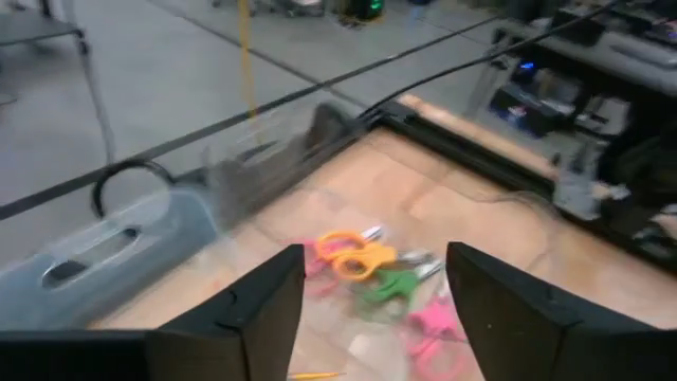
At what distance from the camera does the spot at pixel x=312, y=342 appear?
0.264 m, roughly.

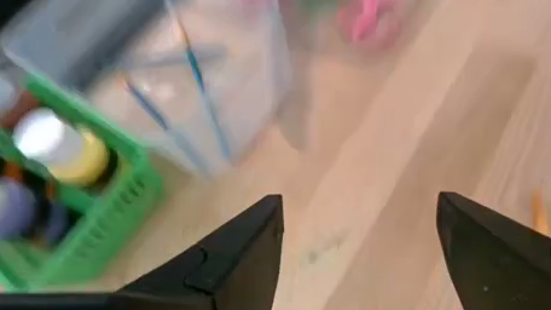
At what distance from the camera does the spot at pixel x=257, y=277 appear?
0.083 m, roughly.

